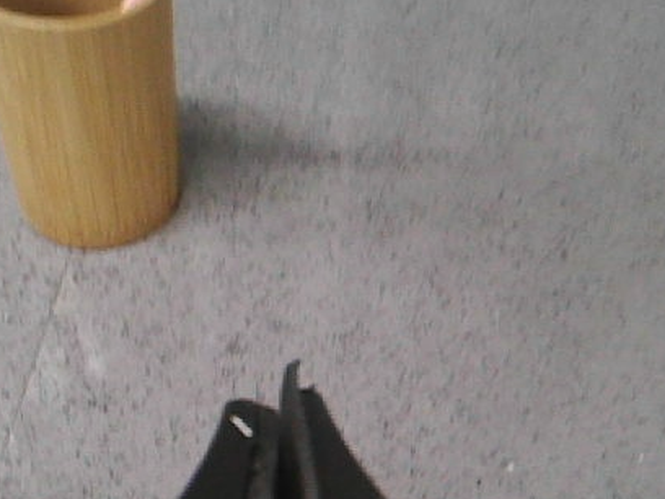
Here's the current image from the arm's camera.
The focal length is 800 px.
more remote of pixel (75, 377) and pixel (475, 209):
pixel (475, 209)
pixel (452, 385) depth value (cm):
35.2
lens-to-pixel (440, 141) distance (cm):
45.0
